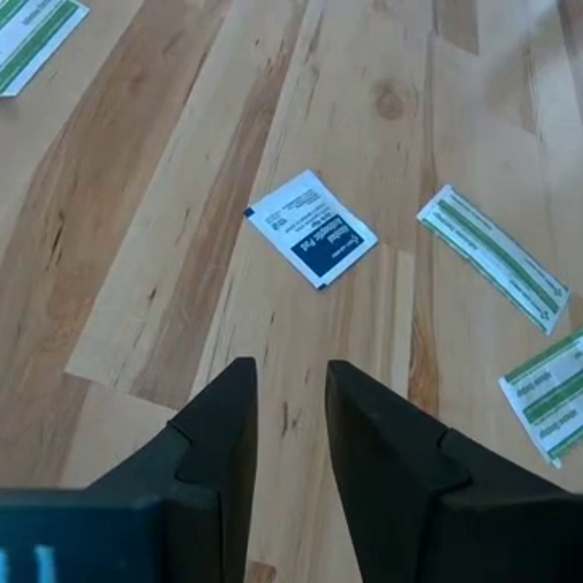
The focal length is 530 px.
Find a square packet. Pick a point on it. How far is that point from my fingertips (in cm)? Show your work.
Where the fingertips would meet: at (301, 387), depth ~ 11.0 cm
Square packet: at (314, 229), depth ~ 24.8 cm
Ahead = object depth - fingertip depth = 24.8 - 11.0 = 13.8 cm
Right of the fingertips ~ 1.9 cm
Down from the fingertips ~ -5.1 cm
Straight-line distance = sqrt(ahead**2 + right**2 + down**2) = sqrt(13.8**2 + 1.9**2 + (-5.1)**2) = 14.8 cm
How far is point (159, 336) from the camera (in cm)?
19.7
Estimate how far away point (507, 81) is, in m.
0.38
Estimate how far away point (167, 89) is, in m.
0.26
